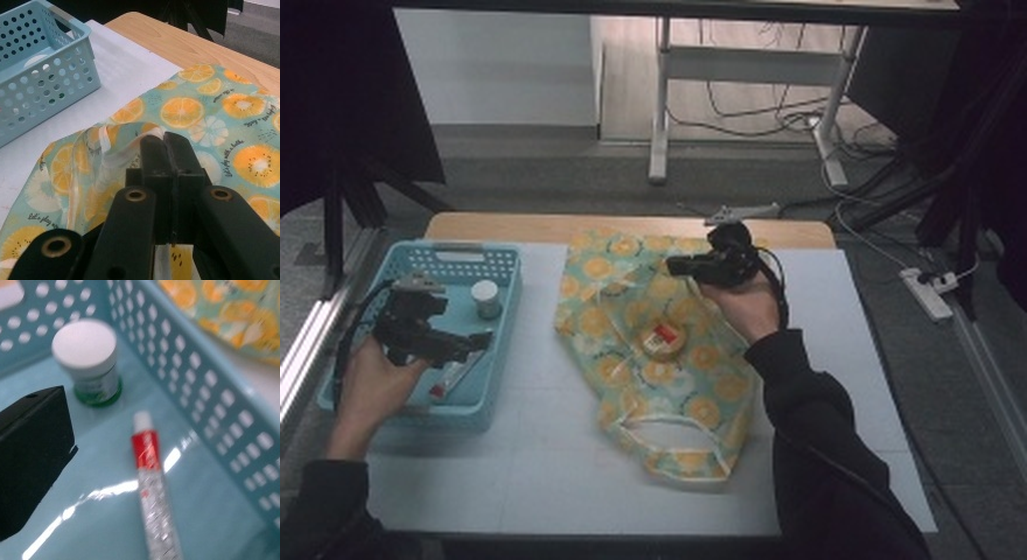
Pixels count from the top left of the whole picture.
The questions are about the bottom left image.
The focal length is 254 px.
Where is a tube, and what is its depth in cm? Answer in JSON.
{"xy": [154, 495], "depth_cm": 15.8}
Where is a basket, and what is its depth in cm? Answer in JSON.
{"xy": [233, 432], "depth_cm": 15.0}
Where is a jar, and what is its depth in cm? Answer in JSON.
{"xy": [87, 360], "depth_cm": 15.7}
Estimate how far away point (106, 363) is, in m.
0.163
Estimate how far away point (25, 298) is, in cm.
18.4
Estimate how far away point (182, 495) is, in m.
0.179
